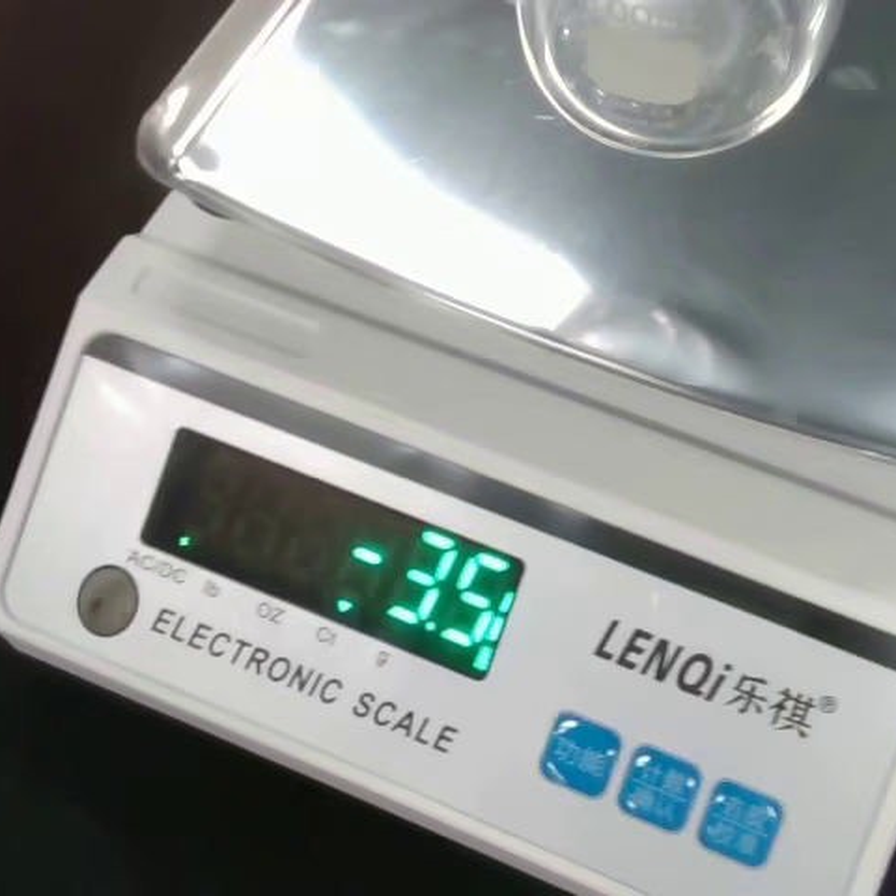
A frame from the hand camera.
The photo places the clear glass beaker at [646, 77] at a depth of 24.8 centimeters.
